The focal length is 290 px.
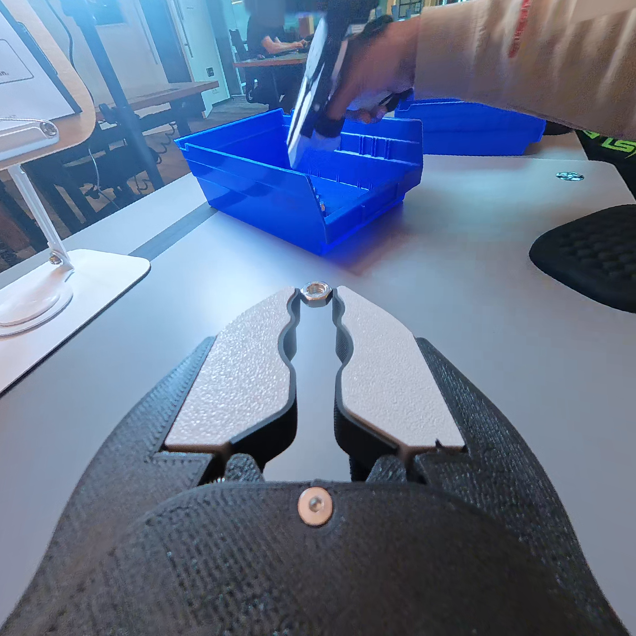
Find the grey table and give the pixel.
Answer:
(457,356)

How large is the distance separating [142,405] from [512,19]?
1.312 ft

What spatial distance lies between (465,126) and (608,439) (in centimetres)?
57.0

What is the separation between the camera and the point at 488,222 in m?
0.37

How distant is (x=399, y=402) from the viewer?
2.92 inches

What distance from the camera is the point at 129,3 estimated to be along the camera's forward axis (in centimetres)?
335.5

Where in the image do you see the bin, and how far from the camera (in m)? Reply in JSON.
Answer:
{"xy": [271, 204], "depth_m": 0.350}

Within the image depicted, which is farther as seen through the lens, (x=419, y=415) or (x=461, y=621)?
(x=419, y=415)

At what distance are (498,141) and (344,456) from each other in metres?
0.62

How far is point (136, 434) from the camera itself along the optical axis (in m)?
0.07

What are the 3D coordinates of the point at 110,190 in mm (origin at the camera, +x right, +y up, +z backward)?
(-1477, 912, -2018)

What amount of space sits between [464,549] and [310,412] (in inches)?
6.89

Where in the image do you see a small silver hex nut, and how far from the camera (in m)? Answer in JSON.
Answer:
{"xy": [316, 294], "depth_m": 0.134}

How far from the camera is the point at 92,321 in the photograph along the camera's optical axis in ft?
1.01

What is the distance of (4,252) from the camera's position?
153.1cm

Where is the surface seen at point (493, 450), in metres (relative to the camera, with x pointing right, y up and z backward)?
(0.038, -0.029, -0.064)

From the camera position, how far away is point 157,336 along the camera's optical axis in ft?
0.93

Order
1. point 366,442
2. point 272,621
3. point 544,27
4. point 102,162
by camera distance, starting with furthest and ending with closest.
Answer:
point 102,162 > point 544,27 > point 366,442 > point 272,621

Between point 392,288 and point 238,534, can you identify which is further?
point 392,288

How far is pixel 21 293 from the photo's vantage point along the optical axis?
0.34 metres
